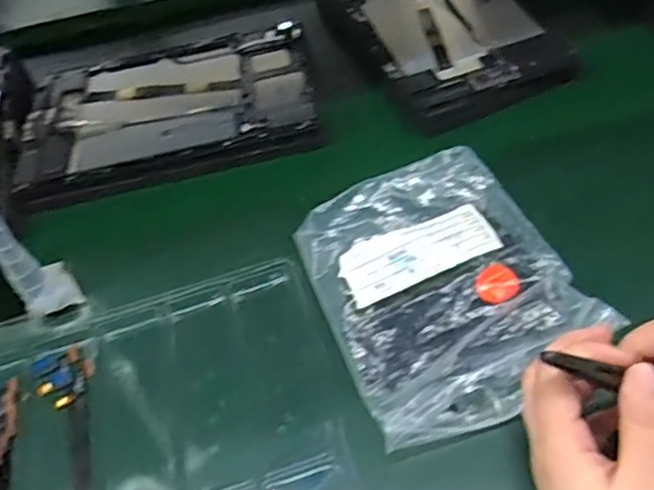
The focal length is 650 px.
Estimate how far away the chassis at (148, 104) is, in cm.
55.1
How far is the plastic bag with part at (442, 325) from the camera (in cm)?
40.3
